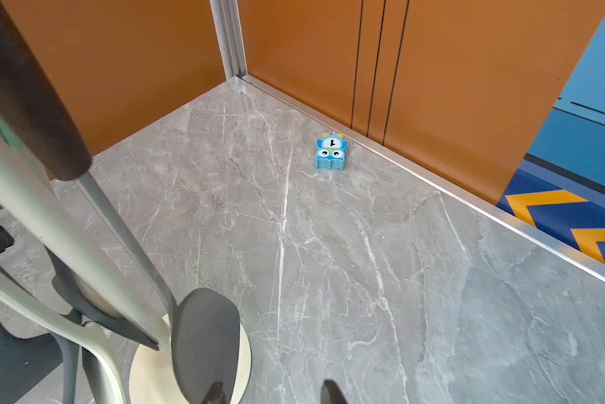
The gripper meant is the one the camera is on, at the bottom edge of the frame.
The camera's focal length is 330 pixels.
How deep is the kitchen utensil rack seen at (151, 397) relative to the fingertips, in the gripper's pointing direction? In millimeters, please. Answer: To be level with the kitchen utensil rack seen at (151, 397), the gripper must still advance 176mm.
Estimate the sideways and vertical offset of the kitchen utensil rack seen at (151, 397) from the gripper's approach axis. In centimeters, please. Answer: Aligning the claw with the kitchen utensil rack seen at (151, 397) in the tool frame takes 13.6cm to the left and 24.6cm down.
